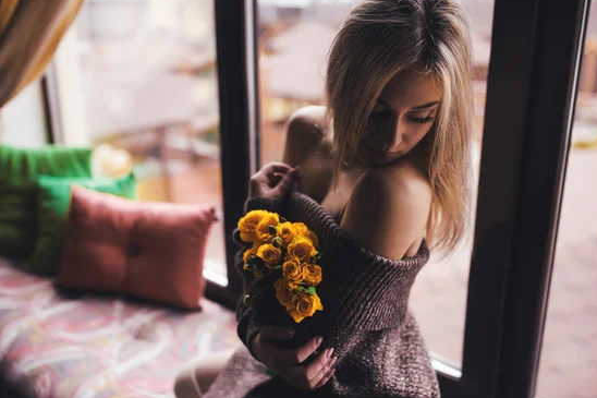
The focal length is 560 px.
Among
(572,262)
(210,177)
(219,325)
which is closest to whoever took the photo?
(572,262)

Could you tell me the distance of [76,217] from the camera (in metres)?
1.94

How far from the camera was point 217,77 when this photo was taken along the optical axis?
1.76m

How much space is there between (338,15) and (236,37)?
1.00 feet

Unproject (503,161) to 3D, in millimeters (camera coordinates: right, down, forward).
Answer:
(433, -78, 1192)

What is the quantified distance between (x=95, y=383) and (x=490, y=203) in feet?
3.68

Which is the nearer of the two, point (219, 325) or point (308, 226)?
point (308, 226)

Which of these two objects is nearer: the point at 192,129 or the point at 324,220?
the point at 324,220

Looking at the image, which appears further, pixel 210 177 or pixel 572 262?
pixel 210 177

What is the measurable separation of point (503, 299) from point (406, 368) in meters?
0.33

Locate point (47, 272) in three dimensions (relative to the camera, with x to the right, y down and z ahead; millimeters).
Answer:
(-928, 270, 2064)

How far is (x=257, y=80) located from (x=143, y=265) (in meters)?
0.72

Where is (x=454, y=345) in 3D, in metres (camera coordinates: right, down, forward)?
(0.46, 0.43, 1.65)

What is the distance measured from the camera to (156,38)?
2339 mm

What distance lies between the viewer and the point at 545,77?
1.11 meters

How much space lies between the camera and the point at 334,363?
3.38ft

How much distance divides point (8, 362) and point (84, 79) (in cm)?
146

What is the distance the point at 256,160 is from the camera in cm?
180

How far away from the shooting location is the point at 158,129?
247 centimetres

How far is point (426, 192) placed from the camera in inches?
39.2

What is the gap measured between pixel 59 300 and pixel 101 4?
1319 mm

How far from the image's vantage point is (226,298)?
1998 mm

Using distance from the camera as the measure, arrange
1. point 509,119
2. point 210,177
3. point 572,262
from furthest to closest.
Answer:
point 210,177, point 572,262, point 509,119
